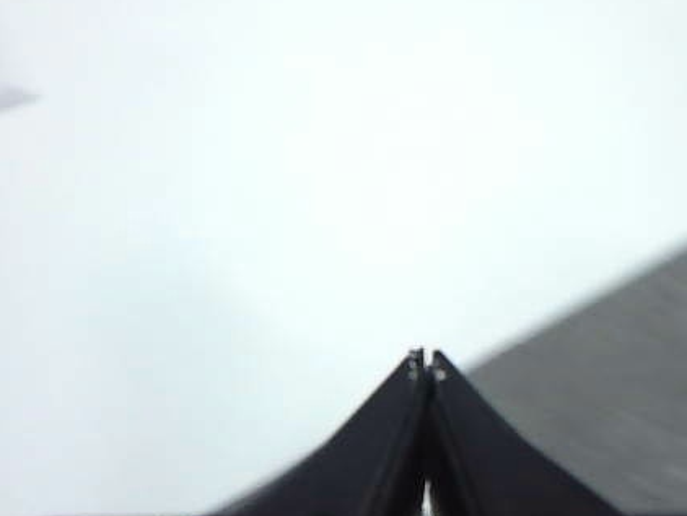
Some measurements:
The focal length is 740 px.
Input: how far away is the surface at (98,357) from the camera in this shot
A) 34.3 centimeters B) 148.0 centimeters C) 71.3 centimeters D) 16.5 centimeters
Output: C)
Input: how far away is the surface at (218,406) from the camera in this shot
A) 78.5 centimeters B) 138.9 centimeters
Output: A)
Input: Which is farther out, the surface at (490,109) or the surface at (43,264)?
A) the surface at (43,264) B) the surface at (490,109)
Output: B)
